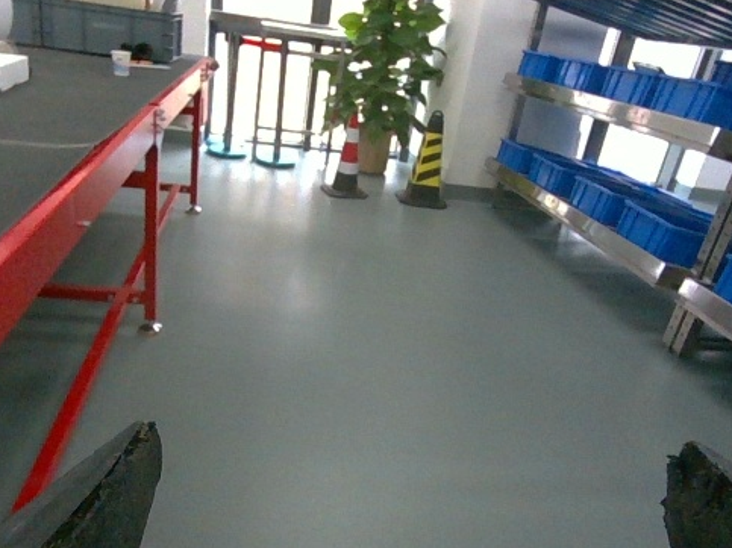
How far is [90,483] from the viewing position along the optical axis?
0.078 meters

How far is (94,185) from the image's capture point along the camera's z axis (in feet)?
3.790

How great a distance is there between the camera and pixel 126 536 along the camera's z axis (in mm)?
88

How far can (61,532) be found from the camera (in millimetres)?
70

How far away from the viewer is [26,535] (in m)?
0.068

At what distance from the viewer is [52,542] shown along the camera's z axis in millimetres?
68

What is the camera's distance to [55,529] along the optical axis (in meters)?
0.069

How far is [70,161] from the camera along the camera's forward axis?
46.13 inches

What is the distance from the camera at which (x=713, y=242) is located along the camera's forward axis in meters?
2.552
